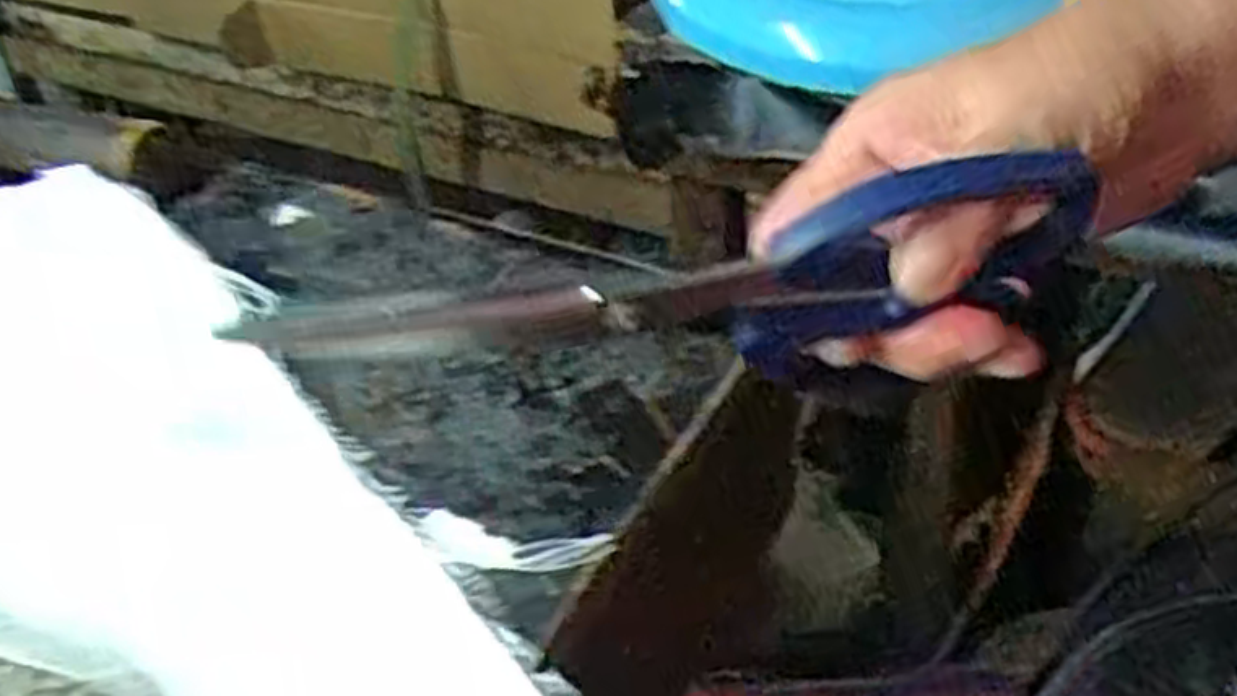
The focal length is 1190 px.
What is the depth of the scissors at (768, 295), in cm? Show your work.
Opposite edges: (227, 340), (1078, 152)
Real size across the line of sight ≈ 19.2 cm
Apparent size = √((1078 − 227)² + (340 − 152)²) = 872 px
Depth = focal length × real size / apparent size = 1190 × 19.2 / 872 = 26.2 cm
